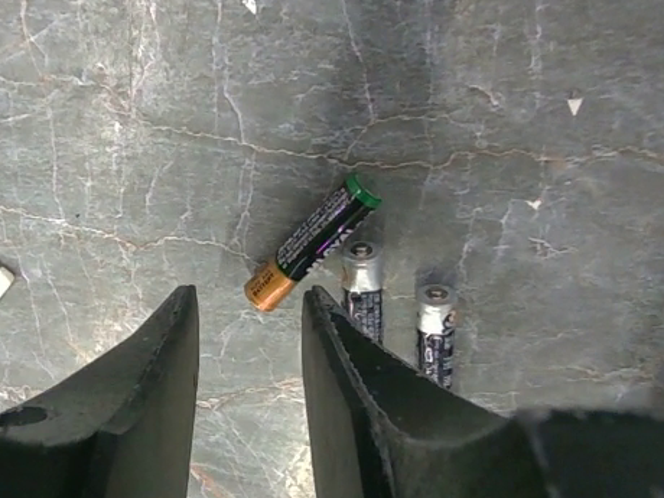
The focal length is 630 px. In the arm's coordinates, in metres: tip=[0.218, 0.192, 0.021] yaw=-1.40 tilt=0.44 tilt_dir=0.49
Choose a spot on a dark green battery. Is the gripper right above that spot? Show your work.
Dark green battery: pixel (351, 202)
Where the gripper would land: (256, 277)
Offset right in the image ~ 0.022 m
Offset up in the image ~ 0.024 m
Image right, in the arm's axes = (cos(yaw), sin(yaw)) = (cos(-1.40), sin(-1.40)) = (0.170, -0.985)
Image up, in the arm's axes = (-sin(yaw), cos(yaw)) = (0.985, 0.170)
Move = offset right * image right + offset up * image up = 0.022 * (0.170, -0.985) + 0.024 * (0.985, 0.170) = (0.027, -0.018) m
Goal = tip + move = (0.218, 0.192) + (0.027, -0.018) = (0.245, 0.174) m
Length of the move = sqrt(0.027**2 + (-0.018)**2) = 0.032 m
Lined up (within 0.02 m)? 0.032 >= 0.02, so no
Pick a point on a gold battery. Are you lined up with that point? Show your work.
Gold battery: pixel (270, 283)
Where the gripper would land: (256, 277)
Offset right in the image ~ 0.004 m
Offset up in the image ~ -0.001 m
Image right, in the arm's axes = (cos(yaw), sin(yaw)) = (cos(-1.40), sin(-1.40)) = (0.170, -0.985)
Image up, in the arm's axes = (-sin(yaw), cos(yaw)) = (0.985, 0.170)
Move = offset right * image right + offset up * image up = 0.004 * (0.170, -0.985) + (-0.001) * (0.985, 0.170) = (0.000, -0.004) m
Goal = tip + move = (0.218, 0.192) + (0.000, -0.004) = (0.218, 0.188) m
Length of the move = sqrt(0.000**2 + (-0.004)**2) = 0.004 m
Lined up (within 0.02 m)? 0.004 < 0.02, so yes
